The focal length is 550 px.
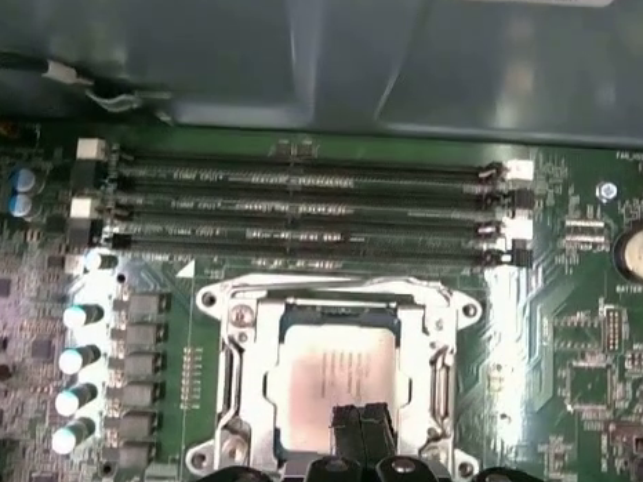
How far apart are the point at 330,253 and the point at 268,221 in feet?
0.084

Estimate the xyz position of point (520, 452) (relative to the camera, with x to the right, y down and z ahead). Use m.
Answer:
(0.072, 0.077, 0.201)

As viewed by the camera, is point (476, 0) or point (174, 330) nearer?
point (476, 0)

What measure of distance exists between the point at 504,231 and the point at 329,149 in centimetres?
7.0

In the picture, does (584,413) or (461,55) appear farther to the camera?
(584,413)

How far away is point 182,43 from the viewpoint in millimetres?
139

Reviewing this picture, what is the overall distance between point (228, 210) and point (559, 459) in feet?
0.496

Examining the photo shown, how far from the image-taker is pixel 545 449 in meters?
0.201

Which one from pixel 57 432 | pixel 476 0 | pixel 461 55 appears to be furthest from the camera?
pixel 57 432

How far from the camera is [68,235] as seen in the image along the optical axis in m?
0.200

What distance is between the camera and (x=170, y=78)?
0.165 meters

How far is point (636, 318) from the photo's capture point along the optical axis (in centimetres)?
20.5

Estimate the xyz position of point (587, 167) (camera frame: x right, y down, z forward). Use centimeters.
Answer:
(10.2, -2.8, 20.8)

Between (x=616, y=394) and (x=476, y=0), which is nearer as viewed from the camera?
(x=476, y=0)

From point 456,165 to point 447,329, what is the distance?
6.0cm

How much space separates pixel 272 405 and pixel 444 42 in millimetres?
131

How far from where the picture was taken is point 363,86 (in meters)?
0.159

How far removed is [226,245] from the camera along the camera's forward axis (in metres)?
0.199

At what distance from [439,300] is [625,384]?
3.05 inches

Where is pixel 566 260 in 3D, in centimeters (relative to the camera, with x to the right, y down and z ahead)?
(9.2, 0.7, 20.5)

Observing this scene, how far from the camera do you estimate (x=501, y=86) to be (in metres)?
0.153

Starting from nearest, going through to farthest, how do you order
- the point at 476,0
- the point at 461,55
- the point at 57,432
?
the point at 476,0 < the point at 461,55 < the point at 57,432

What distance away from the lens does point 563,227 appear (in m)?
0.206
